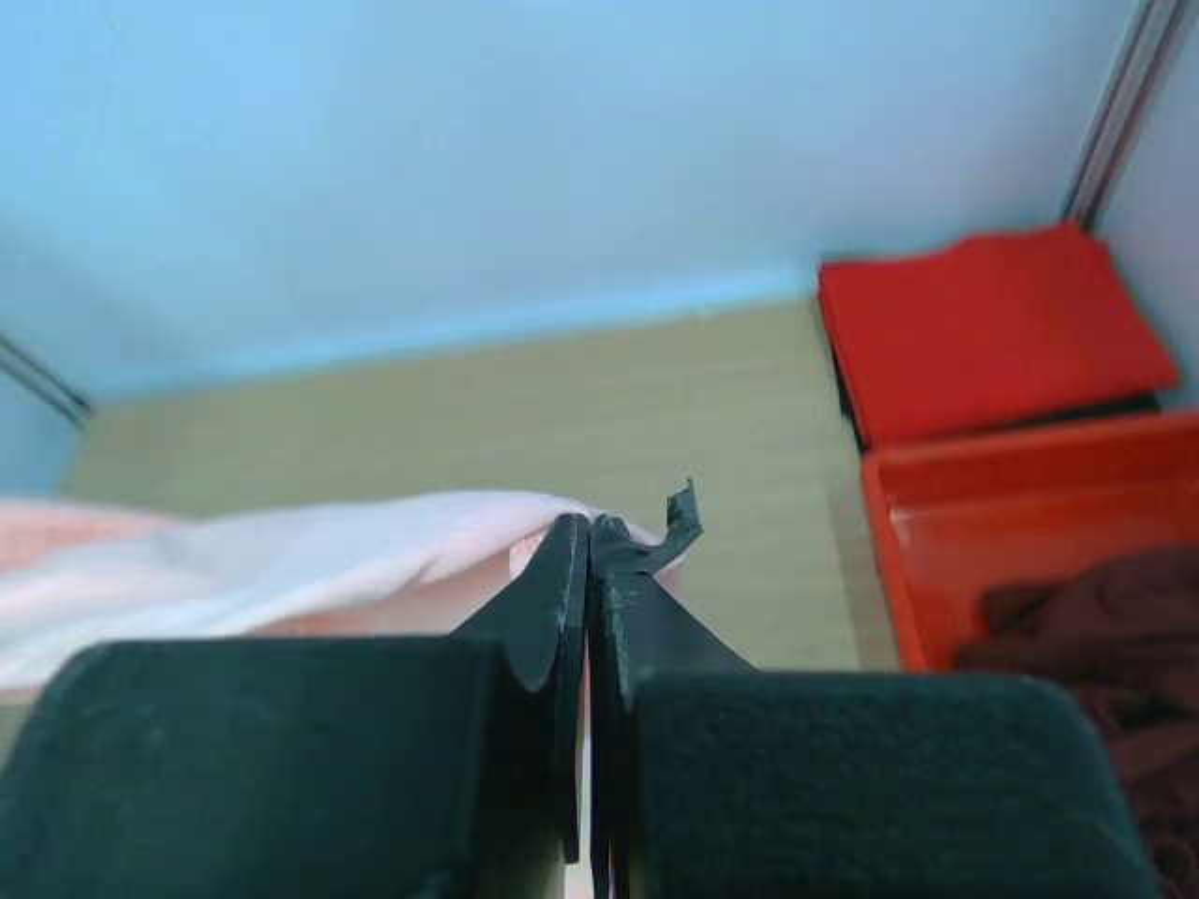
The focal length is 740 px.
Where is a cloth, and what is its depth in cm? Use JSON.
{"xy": [997, 328], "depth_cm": 64.9}
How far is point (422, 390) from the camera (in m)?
0.804
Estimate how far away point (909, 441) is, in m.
0.628
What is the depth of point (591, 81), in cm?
61.6
